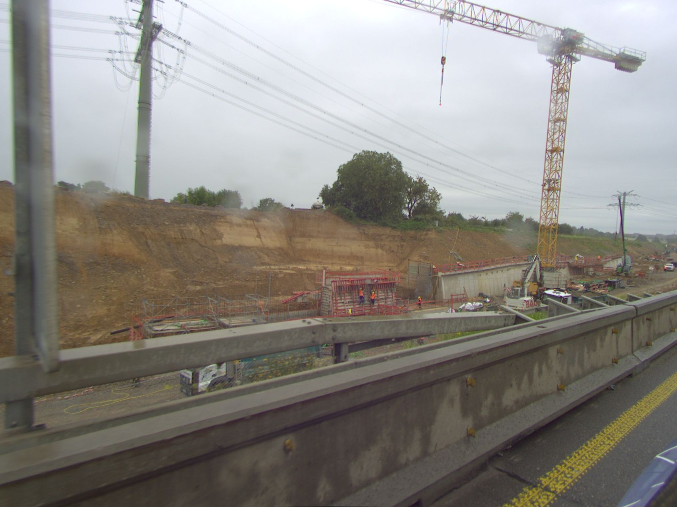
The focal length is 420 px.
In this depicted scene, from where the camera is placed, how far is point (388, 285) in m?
51.3

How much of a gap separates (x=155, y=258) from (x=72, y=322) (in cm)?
1472

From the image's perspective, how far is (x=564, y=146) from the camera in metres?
55.4

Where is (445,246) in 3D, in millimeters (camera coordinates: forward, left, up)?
(70475, -17833, 1043)

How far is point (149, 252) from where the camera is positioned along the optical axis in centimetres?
5302

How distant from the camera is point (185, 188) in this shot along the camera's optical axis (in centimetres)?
7631

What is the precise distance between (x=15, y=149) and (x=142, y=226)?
60055mm

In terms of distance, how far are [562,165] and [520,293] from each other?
2040 cm

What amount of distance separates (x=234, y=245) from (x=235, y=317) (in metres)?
27.1

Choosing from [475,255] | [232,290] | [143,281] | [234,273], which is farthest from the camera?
[475,255]

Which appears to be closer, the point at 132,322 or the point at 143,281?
the point at 132,322

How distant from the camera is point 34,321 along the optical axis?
123 feet

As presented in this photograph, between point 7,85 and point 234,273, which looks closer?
point 7,85

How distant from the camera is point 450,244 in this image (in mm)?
72897

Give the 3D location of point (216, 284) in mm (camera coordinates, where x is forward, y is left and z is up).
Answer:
(51933, 15195, -3711)

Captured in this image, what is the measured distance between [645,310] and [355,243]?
69.9 meters

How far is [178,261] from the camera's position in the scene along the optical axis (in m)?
55.2

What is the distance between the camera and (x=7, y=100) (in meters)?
1.69

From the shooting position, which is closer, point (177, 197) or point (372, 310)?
point (372, 310)

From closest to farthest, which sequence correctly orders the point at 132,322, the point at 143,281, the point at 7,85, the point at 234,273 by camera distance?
the point at 7,85 → the point at 132,322 → the point at 143,281 → the point at 234,273

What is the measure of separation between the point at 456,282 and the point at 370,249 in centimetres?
1814

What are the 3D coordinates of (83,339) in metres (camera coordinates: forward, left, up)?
(36.18, 22.12, -7.17)

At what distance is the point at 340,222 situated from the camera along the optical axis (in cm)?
7872
